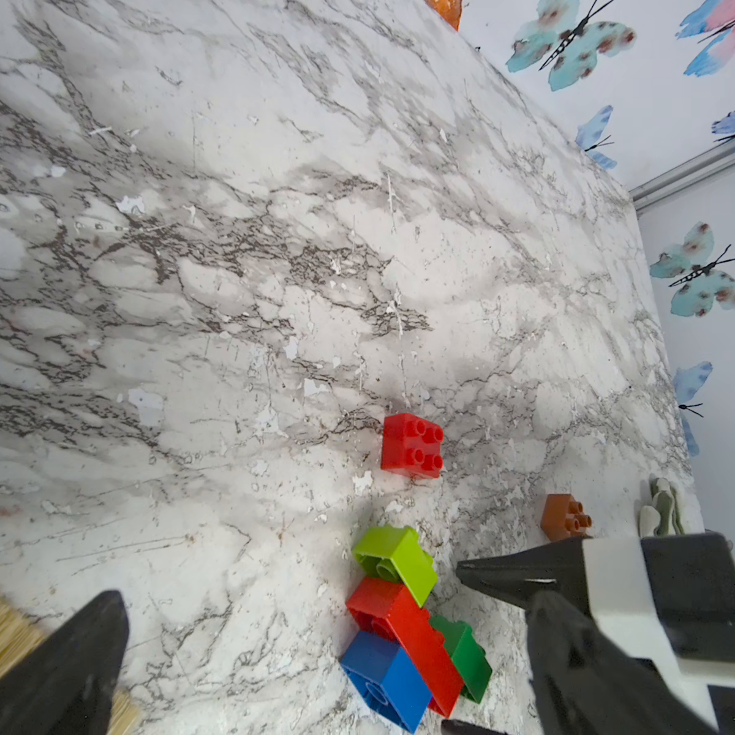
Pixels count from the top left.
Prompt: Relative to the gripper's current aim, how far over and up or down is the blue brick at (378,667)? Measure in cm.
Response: 2.5 centimetres to the right, 11.4 centimetres down

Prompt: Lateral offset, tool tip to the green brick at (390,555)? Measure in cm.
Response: 3.2 centimetres to the right

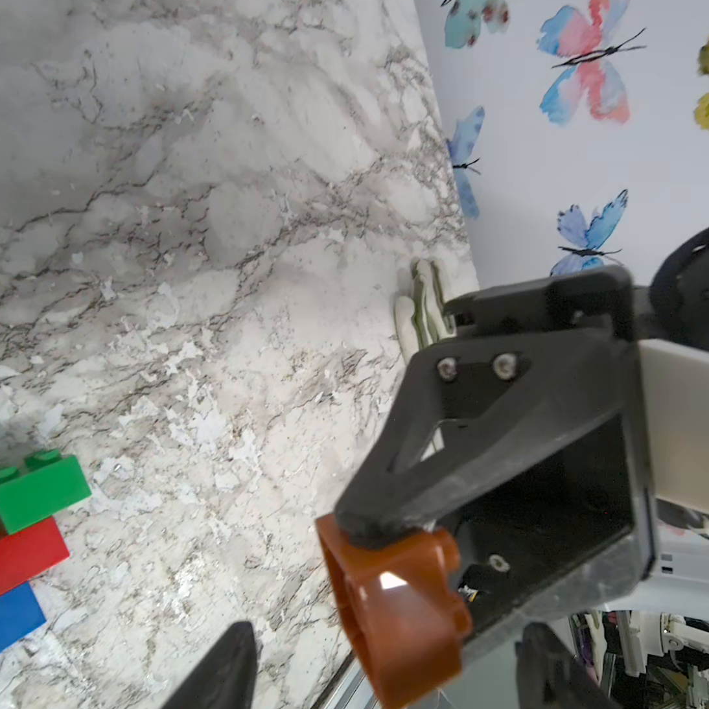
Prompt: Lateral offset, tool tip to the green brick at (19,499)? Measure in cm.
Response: 15.1 centimetres to the left

